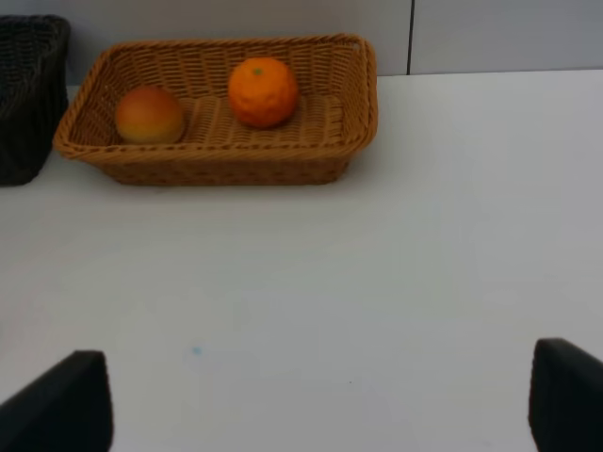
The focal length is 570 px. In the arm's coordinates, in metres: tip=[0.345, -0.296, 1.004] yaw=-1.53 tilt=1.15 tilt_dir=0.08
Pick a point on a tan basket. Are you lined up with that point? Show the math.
Tan basket: pixel (218, 165)
Spot straight below the gripper: below the image
Error right in the image: about -0.086 m
Error up in the image: about 0.335 m
Image right, in the arm's axes = (cos(yaw), sin(yaw)) = (cos(-1.53), sin(-1.53)) = (0.041, -0.999)
Image up, in the arm's axes = (-sin(yaw), cos(yaw)) = (0.999, 0.041)
Move = error right * image right + error up * image up = -0.086 * (0.041, -0.999) + 0.335 * (0.999, 0.041) = (0.331, 0.100) m
Target = tip + move = (0.345, -0.296) + (0.331, 0.100) = (0.676, -0.196) m
Distance to move = sqrt(0.331^2 + 0.100^2) = 0.346 m
Lined up (within 0.02 m)? 0.346 >= 0.02, so no
